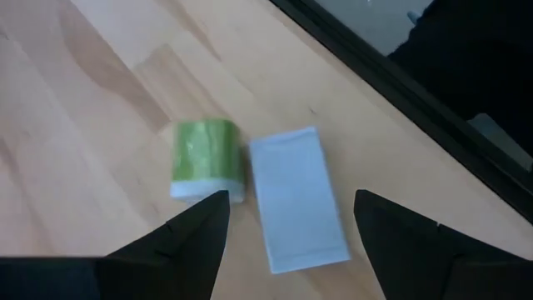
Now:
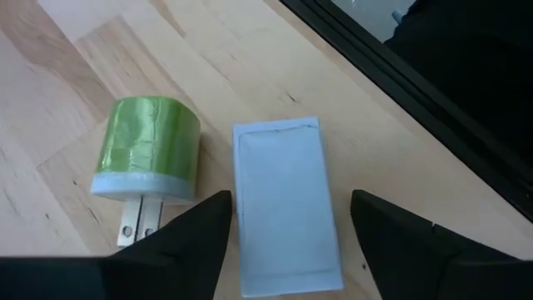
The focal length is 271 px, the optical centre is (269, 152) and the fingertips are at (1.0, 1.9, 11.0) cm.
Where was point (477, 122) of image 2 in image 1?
[470, 127]
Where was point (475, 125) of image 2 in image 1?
[467, 129]
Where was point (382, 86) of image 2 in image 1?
[385, 94]
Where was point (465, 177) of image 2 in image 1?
[458, 174]
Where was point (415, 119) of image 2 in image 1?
[414, 123]
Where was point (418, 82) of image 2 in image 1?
[418, 92]
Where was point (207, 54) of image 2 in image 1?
[239, 75]
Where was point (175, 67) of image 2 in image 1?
[214, 88]
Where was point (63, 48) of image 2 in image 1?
[123, 73]
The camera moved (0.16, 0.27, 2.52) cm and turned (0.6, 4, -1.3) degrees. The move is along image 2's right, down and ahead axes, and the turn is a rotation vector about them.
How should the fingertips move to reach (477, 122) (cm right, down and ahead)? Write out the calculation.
In image 1: (470, 127)
Lens distortion: small
With the camera's turn undone = (470, 127) rotated by (-0.6, -4, 1.3) degrees = (442, 135)
Shift in x = 442 - 477 = -35 px
Pixels from centre = 442 - 269 = 173 px
Depth = (focal length · move right - pixels from centre · move ahead) / shift = (271 · 0.16 - 173 · 2.52) / (-35) = (43.36 - 435.96) / (-35) = -392.6 / (-35) = 11.2 cm
Right of the camera ≈ 8.8 cm
Down from the camera ≈ -1.2 cm
Offset = (right, down, depth) - fingertips = (8.8, -1.2, 11.2) - (1.0, 1.9, 11.0) = (7.8, -3.1, 0.2) cm
Would the fingertips close on that exact spot? no
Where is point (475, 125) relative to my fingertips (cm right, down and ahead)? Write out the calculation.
In image 1: (467, 129)
Lens distortion: small
With the camera's turn undone = (467, 129) rotated by (-0.6, -4, 1.3) degrees = (440, 137)
Shift in x = 440 - 475 = -35 px
Pixels from centre = 440 - 269 = 171 px
Depth = (focal length · move right - pixels from centre · move ahead) / shift = (271 · 0.16 - 171 · 2.52) / (-35) = (43.36 - 430.92) / (-35) = -387.56 / (-35) = 11.1 cm
Right of the camera ≈ 8.6 cm
Down from the camera ≈ -1.1 cm
Offset = (right, down, depth) - fingertips = (8.6, -1.1, 11.1) - (1.0, 1.9, 11.0) = (7.6, -3.0, 0.1) cm
Would the fingertips close on that exact spot? no
